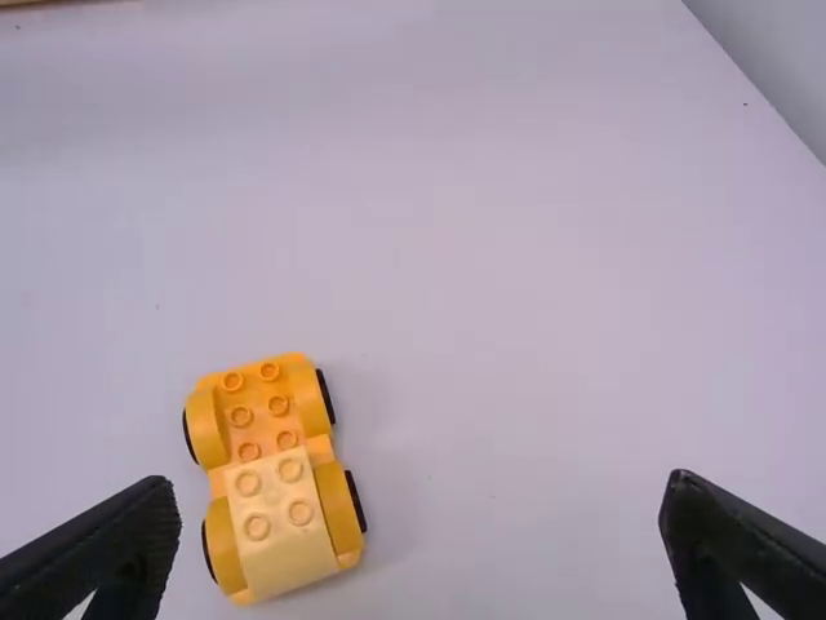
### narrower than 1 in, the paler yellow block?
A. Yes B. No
B

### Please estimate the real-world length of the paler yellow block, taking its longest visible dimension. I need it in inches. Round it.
4 in.

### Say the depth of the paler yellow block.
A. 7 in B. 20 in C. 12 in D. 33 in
A

